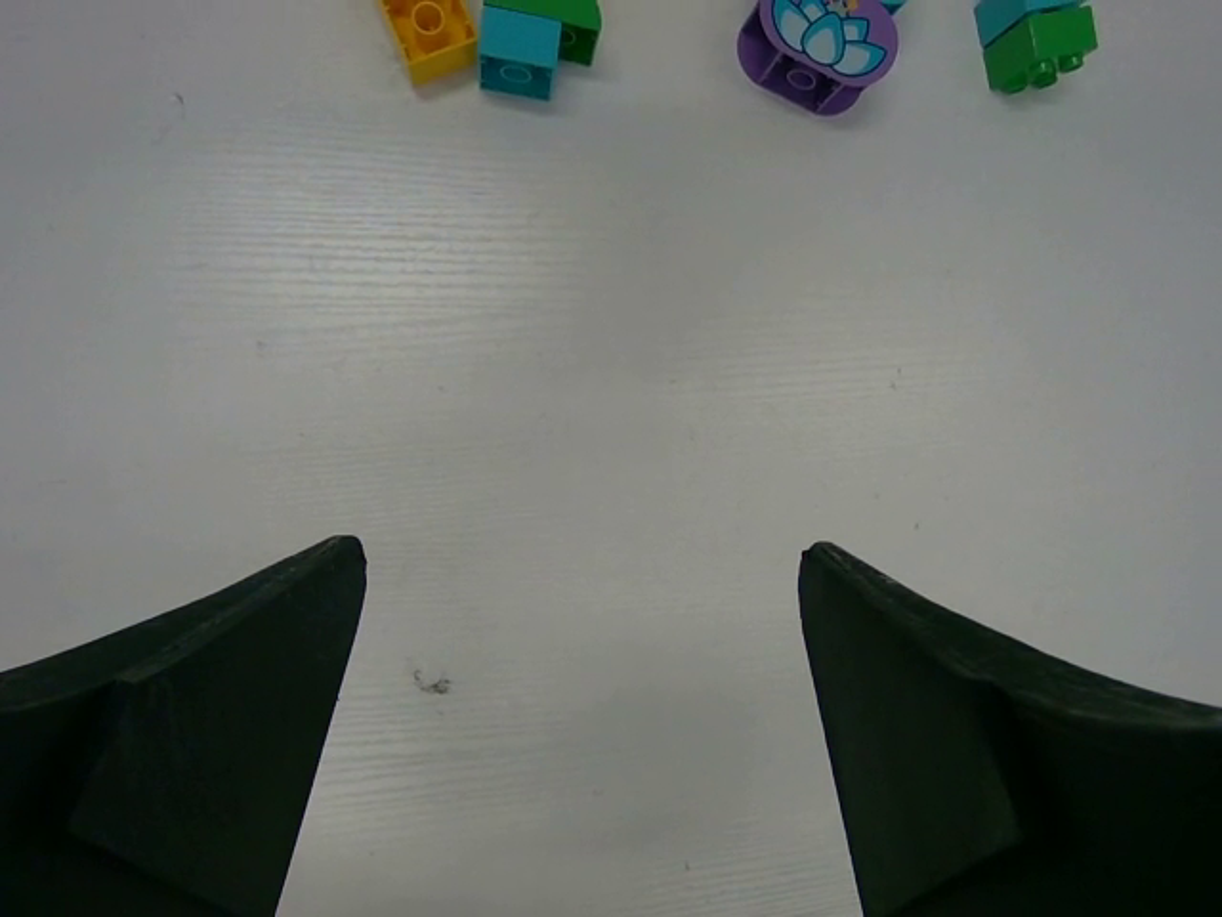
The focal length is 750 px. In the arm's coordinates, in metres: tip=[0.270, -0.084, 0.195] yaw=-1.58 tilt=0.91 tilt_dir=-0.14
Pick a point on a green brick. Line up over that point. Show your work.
Green brick: at (1045, 46)
Where the gripper would land: (521, 513)
Offset right in the image ≈ 0.224 m
Offset up in the image ≈ 0.206 m
Image right, in the arm's axes = (cos(yaw), sin(yaw)) = (cos(-1.58), sin(-1.58)) = (-0.009, -1.000)
Image up, in the arm's axes = (-sin(yaw), cos(yaw)) = (1.000, -0.009)
Move = offset right × image right + offset up × image up = 0.224 × (-0.009, -1.000) + 0.206 × (1.000, -0.009) = (0.204, -0.226) m
Goal = tip + move = (0.270, -0.084) + (0.204, -0.226) = (0.474, -0.310) m
Length of the move = √(0.204² + (-0.226)²) = 0.304 m
Lined up already (within 0.02 m)? 0.304 ≥ 0.02, so no
